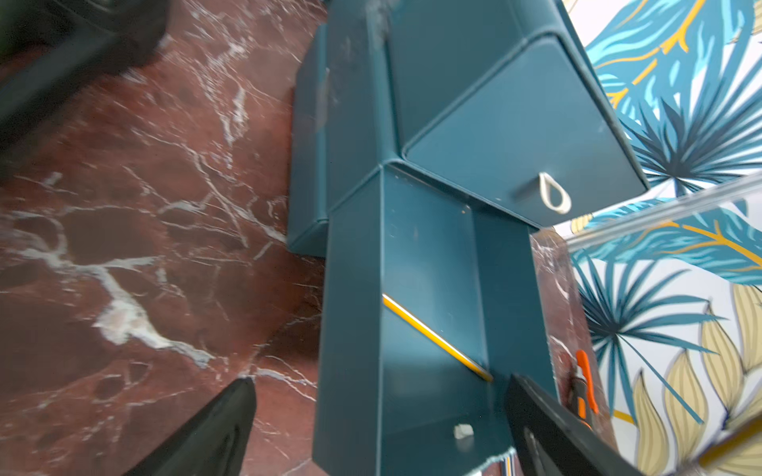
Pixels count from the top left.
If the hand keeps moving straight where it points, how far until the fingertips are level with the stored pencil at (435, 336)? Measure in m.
About 0.099 meters, forward only.
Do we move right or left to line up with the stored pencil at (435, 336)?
Pretty sure it's right.
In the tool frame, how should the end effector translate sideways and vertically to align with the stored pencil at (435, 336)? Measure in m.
It's 0.045 meters to the right and 0.080 meters down.
